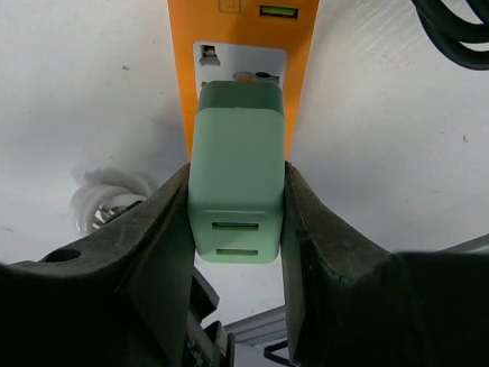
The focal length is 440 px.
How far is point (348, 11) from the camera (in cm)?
17.5
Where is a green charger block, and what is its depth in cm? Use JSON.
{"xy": [236, 208], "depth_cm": 11.6}
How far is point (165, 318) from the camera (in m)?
0.104
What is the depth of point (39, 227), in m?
0.388
